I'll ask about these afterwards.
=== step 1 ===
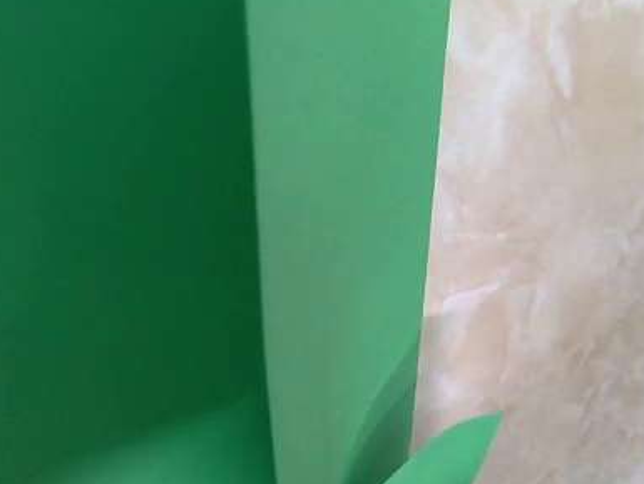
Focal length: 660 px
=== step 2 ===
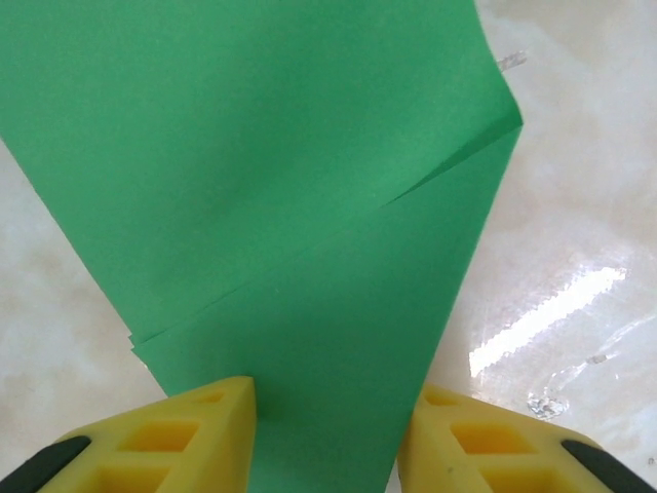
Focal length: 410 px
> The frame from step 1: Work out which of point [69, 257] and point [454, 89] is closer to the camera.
Point [69, 257]
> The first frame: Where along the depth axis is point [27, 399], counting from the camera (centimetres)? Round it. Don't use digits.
Nine centimetres
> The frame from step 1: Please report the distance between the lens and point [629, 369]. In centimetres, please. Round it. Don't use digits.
Twenty-two centimetres
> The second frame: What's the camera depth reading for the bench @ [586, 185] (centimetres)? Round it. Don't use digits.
Nine centimetres
